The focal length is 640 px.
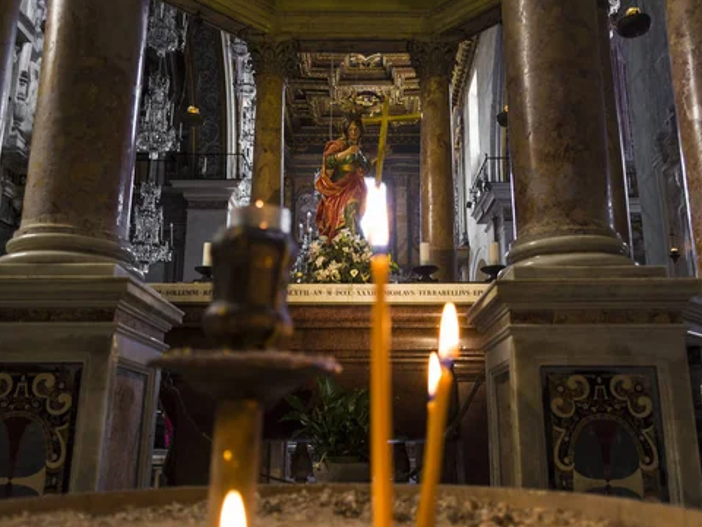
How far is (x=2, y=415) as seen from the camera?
2.98 m

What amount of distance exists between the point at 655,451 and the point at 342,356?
2.31m

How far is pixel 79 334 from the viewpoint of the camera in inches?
120

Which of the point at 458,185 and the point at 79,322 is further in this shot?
the point at 458,185

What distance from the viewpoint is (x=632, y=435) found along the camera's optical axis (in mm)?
2907

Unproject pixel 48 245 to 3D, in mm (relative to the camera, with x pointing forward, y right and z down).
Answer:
(3217, -1498, -91)

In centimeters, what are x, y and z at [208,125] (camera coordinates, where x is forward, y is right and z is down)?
(1560, -346, -336)

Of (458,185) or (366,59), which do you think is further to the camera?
(458,185)

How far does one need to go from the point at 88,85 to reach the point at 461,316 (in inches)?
110

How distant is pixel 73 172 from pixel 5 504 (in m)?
2.40

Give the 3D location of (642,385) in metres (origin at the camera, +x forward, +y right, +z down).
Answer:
(2.97, 1.37, 0.57)

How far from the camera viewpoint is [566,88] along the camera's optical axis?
134 inches

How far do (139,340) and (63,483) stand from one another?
792mm

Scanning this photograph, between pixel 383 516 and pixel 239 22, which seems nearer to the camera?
pixel 383 516

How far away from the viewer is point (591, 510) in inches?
48.6

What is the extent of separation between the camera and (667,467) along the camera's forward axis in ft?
9.36

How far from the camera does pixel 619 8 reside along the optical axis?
40.1 feet

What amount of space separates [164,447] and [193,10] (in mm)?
6725

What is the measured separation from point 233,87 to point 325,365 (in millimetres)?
15728

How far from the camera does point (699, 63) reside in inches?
208

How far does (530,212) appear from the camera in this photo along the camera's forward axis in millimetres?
3419

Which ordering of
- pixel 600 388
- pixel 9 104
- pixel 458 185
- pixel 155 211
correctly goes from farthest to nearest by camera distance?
pixel 458 185 → pixel 155 211 → pixel 9 104 → pixel 600 388

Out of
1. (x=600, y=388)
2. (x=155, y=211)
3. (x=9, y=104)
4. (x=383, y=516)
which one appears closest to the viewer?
(x=383, y=516)
